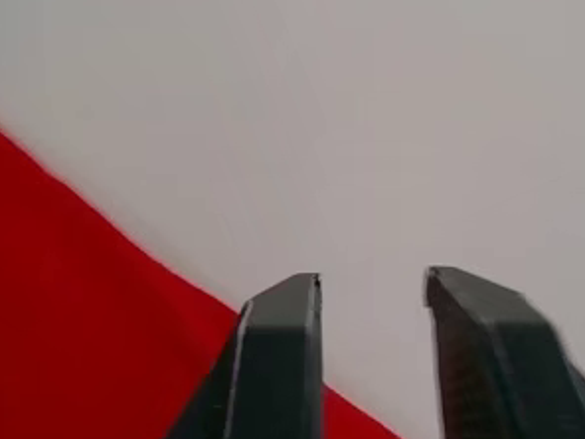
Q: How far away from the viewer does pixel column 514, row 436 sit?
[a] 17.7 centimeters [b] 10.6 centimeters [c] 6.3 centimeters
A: c
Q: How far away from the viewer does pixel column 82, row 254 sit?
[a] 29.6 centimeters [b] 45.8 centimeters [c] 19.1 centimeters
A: c
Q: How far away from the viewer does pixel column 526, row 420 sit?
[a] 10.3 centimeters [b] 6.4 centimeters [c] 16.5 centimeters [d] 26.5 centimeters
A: b
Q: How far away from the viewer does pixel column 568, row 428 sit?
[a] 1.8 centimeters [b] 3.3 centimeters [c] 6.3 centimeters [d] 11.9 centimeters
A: c
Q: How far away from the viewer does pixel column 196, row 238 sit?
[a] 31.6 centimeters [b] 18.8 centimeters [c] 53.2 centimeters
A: b
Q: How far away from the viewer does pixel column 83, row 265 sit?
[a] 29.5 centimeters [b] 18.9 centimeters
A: b
